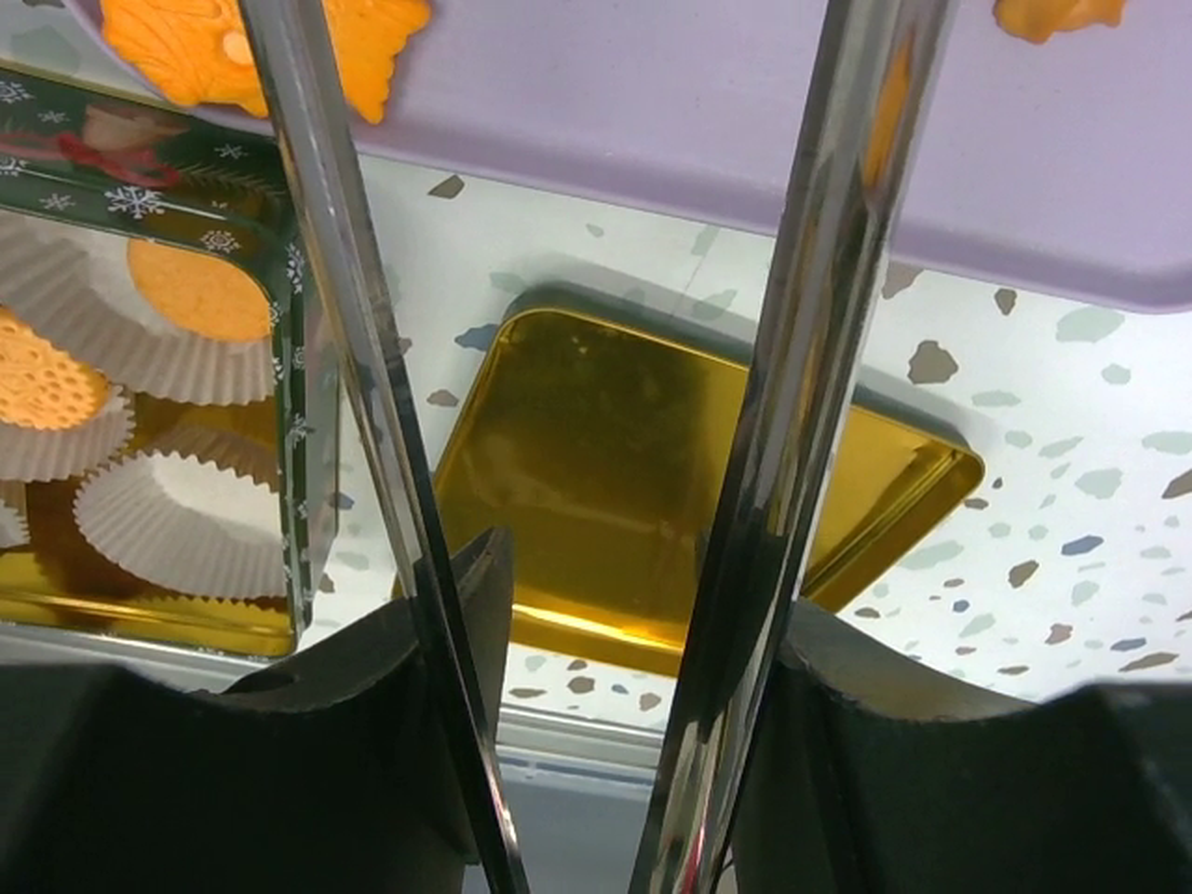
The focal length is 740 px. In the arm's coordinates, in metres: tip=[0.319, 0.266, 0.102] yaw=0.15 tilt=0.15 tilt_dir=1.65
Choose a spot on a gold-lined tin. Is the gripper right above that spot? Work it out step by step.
Gold-lined tin: pixel (589, 442)
Where the gripper would land: (603, 322)
Gap right in the image ≈ -0.005 m
Gap up in the image ≈ -0.055 m
Image right, in the arm's axes = (cos(yaw), sin(yaw)) = (cos(0.15), sin(0.15)) = (0.989, 0.149)
Image up, in the arm's axes = (-sin(yaw), cos(yaw)) = (-0.149, 0.989)
Move = gap right · image right + gap up · image up = -0.005 · (0.989, 0.149) + (-0.055) · (-0.149, 0.989) = (0.003, -0.055) m
New position = tip + move = (0.319, 0.266) + (0.003, -0.055) = (0.322, 0.211) m
Distance to move = √(0.003² + (-0.055)²) = 0.055 m
Lined up (within 0.02 m)? 0.055 ≥ 0.02, so no
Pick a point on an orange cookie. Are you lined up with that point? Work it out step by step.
Orange cookie: pixel (200, 293)
Where the gripper would land: (603, 322)
Gap right in the image ≈ -0.109 m
Gap up in the image ≈ 0.013 m
Image right, in the arm's axes = (cos(yaw), sin(yaw)) = (cos(0.15), sin(0.15)) = (0.989, 0.149)
Image up, in the arm's axes = (-sin(yaw), cos(yaw)) = (-0.149, 0.989)
Move = gap right · image right + gap up · image up = -0.109 · (0.989, 0.149) + 0.013 · (-0.149, 0.989) = (-0.110, -0.003) m
New position = tip + move = (0.319, 0.266) + (-0.110, -0.003) = (0.209, 0.263) m
Distance to move = √((-0.110)² + (-0.003)²) = 0.110 m
Lined up (within 0.02 m)? 0.110 ≥ 0.02, so no
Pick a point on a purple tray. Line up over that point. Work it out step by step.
Purple tray: pixel (656, 103)
Where the gripper would land: (603, 322)
Gap right in the image ≈ 0.013 m
Gap up in the image ≈ 0.060 m
Image right, in the arm's axes = (cos(yaw), sin(yaw)) = (cos(0.15), sin(0.15)) = (0.989, 0.149)
Image up, in the arm's axes = (-sin(yaw), cos(yaw)) = (-0.149, 0.989)
Move = gap right · image right + gap up · image up = 0.013 · (0.989, 0.149) + 0.060 · (-0.149, 0.989) = (0.004, 0.061) m
New position = tip + move = (0.319, 0.266) + (0.004, 0.061) = (0.323, 0.327) m
Distance to move = √(0.004² + 0.061²) = 0.061 m
Lined up before the move (within 0.02 m)? 0.061 ≥ 0.02, so no
